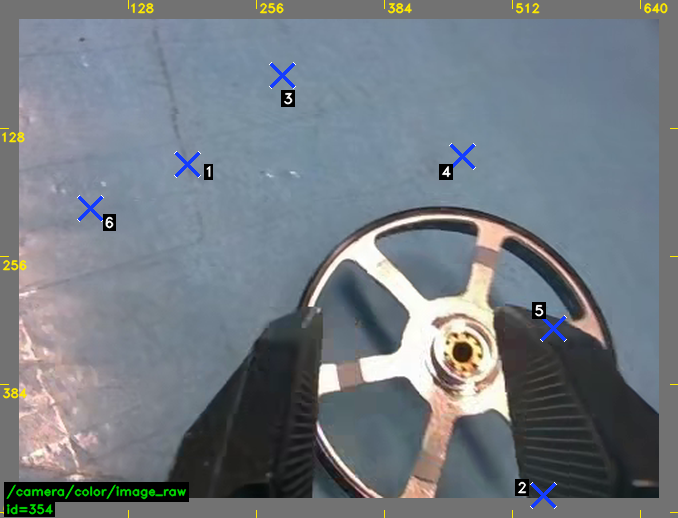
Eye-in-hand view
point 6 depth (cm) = 15.6
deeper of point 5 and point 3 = point 3
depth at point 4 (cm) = 22.6
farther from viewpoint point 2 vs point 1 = point 1
